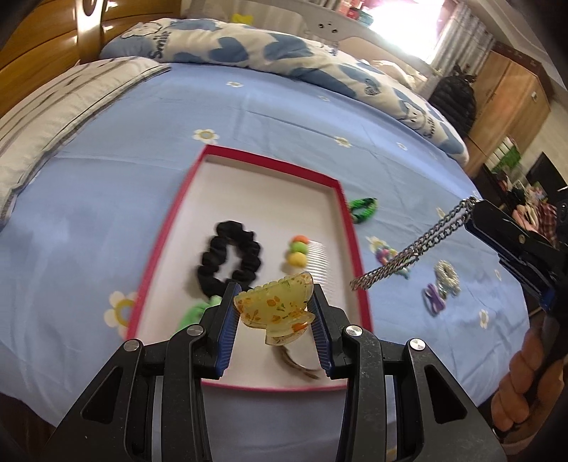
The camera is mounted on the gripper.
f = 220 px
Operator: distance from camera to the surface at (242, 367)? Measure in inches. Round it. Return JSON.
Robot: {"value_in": 6}
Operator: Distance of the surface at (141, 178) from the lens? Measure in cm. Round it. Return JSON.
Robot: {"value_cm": 25}
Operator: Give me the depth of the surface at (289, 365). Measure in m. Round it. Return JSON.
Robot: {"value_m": 0.17}
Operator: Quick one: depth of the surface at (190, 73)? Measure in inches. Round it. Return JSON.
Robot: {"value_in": 20}
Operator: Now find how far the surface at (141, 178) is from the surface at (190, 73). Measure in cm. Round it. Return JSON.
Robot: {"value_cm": 51}
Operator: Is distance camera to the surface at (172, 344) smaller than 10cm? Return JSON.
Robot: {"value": true}
